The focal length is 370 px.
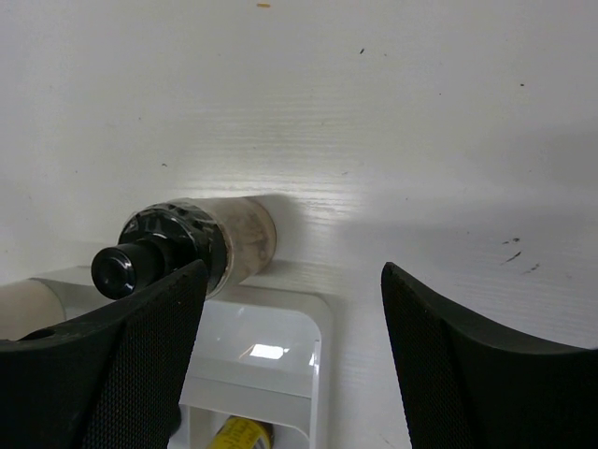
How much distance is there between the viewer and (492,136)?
9.69 inches

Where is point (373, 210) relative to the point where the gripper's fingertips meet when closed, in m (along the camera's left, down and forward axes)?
(-0.054, -0.028, 0.122)

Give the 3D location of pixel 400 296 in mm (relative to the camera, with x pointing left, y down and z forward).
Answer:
(-30, 24, 118)

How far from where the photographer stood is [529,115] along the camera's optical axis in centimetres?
24.0

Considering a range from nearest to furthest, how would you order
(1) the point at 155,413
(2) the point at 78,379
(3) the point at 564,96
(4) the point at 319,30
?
(2) the point at 78,379, (1) the point at 155,413, (3) the point at 564,96, (4) the point at 319,30

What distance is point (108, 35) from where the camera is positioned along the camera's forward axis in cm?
31.9

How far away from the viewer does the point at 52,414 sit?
6.3cm

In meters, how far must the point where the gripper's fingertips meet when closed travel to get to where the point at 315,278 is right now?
0.140

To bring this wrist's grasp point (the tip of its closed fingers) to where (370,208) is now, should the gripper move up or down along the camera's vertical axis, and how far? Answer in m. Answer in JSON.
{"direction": "up", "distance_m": 0.029}

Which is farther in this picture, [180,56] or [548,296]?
[180,56]

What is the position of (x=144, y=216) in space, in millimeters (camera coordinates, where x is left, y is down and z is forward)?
(88, -3, 196)

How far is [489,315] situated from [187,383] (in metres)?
0.249

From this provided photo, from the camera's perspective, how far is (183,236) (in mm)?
189

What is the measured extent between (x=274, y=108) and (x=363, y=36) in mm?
83

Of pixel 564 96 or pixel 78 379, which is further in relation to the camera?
pixel 564 96

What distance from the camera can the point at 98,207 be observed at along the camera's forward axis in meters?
0.336

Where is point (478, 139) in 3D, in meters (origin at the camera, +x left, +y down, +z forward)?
(-0.117, -0.056, 0.249)

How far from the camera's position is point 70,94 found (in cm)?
33.5

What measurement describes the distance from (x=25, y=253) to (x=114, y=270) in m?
0.281

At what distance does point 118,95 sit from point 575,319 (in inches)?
15.59

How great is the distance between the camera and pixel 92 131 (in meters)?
0.331

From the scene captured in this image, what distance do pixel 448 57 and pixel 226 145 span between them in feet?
0.581

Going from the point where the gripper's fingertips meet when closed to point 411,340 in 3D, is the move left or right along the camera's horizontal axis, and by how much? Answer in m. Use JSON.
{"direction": "right", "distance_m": 0.036}

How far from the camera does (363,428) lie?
286mm

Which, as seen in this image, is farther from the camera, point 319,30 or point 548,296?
point 319,30

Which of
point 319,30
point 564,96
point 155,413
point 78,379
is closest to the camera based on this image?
point 78,379

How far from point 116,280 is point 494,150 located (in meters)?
0.240
